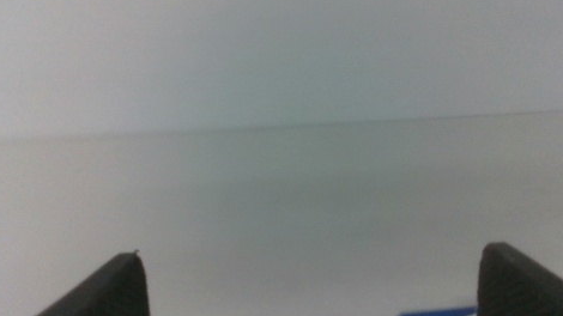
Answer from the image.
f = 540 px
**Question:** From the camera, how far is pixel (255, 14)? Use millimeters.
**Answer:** 541 millimeters.

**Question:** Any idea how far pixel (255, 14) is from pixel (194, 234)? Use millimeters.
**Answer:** 224 millimeters.

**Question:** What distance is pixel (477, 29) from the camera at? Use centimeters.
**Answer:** 58 centimeters.

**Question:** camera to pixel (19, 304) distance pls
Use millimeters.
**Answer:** 415 millimeters.

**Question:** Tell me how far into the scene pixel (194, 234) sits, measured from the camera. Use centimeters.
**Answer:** 49 centimeters.

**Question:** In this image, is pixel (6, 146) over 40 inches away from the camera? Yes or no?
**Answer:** No.

